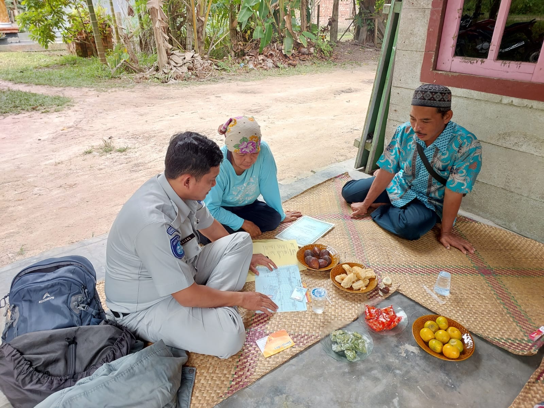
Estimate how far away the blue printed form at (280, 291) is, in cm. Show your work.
Edges: (255, 286), (302, 286)
Physical size ≈ 29.3 cm
Apparent size = 302 − 255 = 47 px
Focal length ≈ 350 px
Depth = focal length × physical size / apparent size = 350 × 29.3 / 47 = 218.2 cm
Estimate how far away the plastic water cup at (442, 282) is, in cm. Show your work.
Edges: (442, 271), (442, 295)
Physical size ≈ 14.9 cm
Apparent size = 295 − 271 = 24 px
Depth = focal length × physical size / apparent size = 350 × 14.9 / 24 = 217.3 cm
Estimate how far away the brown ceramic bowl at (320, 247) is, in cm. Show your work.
Edges: (296, 255), (339, 259)
Physical size ≈ 30.0 cm
Apparent size = √((339 − 296)² + (259 − 255)²) = 43 px
Depth = focal length × physical size / apparent size = 350 × 30.0 / 43 = 244.2 cm
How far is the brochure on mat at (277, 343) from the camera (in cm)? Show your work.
Edges: (260, 350), (289, 336)
Physical size ≈ 16.9 cm
Apparent size = √((289 − 260)² + (350 − 336)²) = 32 px
Depth = focal length × physical size / apparent size = 350 × 16.9 / 32 = 184.8 cm
